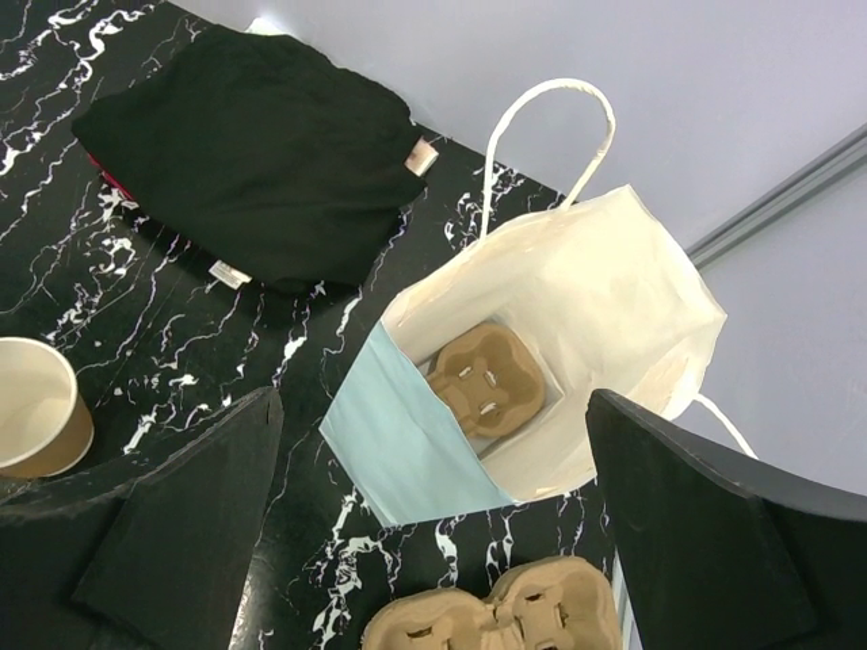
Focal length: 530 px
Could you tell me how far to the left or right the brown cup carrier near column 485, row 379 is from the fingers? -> About 5.2 centimeters to the right, I think.
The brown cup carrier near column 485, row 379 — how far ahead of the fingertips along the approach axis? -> About 23.9 centimeters.
